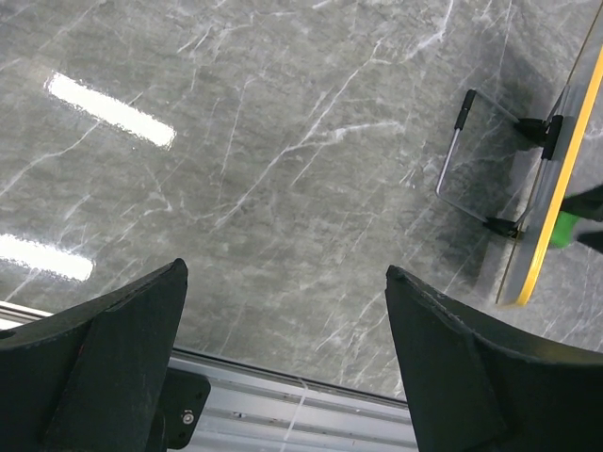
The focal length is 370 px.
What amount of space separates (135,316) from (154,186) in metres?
0.25

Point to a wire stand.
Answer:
(452, 142)

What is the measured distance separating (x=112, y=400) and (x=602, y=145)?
2.590 feet

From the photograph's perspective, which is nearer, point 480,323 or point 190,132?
point 480,323

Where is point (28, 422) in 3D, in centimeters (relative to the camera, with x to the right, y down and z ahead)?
(-5.0, 3.6, 6.8)

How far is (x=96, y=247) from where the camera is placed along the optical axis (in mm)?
314

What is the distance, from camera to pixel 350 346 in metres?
0.43

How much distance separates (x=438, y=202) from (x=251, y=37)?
29.6cm

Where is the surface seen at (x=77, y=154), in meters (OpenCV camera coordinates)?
(-0.184, -0.061, 0.302)

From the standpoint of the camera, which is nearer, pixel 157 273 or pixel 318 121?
pixel 157 273

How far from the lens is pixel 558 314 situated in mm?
606

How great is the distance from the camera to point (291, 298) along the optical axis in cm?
39.6

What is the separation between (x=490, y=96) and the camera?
1.627 ft

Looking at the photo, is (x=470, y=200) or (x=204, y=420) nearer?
(x=204, y=420)

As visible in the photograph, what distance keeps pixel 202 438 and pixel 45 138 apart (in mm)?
311

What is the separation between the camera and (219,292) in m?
0.36

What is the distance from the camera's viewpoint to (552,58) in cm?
54.4

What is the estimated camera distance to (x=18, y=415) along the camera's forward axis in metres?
0.07
